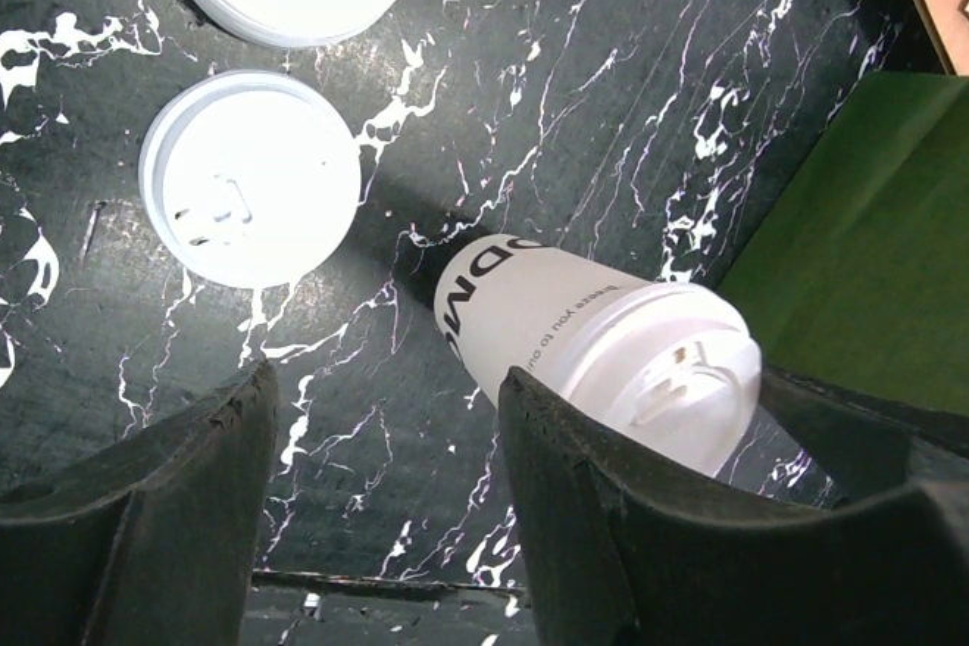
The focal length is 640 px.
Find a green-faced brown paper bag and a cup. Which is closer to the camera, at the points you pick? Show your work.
Green-faced brown paper bag: at (877, 284), depth ≈ 33.1 cm
Cup: at (638, 345), depth ≈ 20.3 cm
Depths: 20.3 < 33.1
Answer: cup
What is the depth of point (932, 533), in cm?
3.4
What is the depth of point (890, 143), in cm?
35.8
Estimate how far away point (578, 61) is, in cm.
30.6
